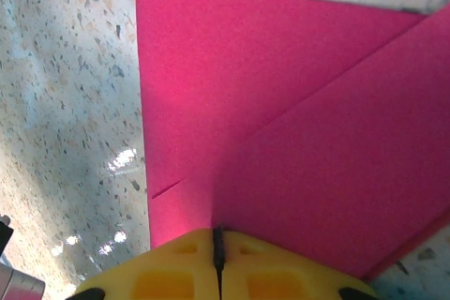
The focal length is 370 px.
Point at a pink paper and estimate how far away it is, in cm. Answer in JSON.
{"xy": [349, 174], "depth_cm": 6.2}
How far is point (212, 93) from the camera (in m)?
0.078
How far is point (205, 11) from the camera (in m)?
0.073
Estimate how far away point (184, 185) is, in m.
0.093
